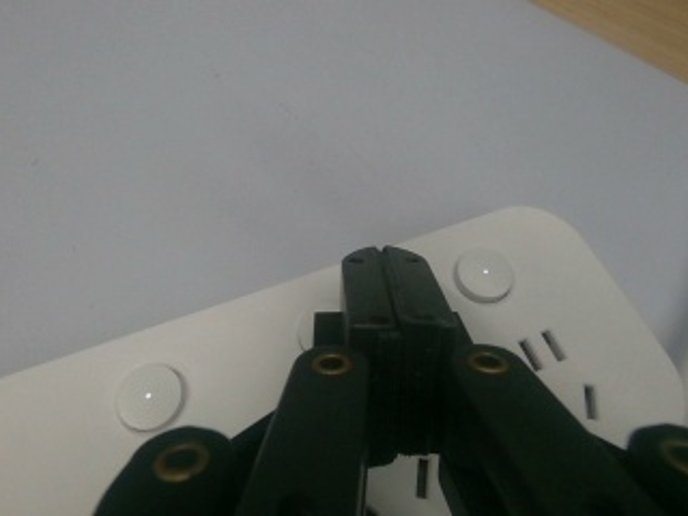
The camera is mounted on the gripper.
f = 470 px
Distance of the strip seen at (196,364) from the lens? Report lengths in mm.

about 108 mm

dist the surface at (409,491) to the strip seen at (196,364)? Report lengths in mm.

about 56 mm

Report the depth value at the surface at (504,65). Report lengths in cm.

about 21.1 cm

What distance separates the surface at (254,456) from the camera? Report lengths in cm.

about 6.4 cm

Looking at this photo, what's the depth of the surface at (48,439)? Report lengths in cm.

about 9.8 cm

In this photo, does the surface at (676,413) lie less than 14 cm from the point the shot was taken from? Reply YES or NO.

YES

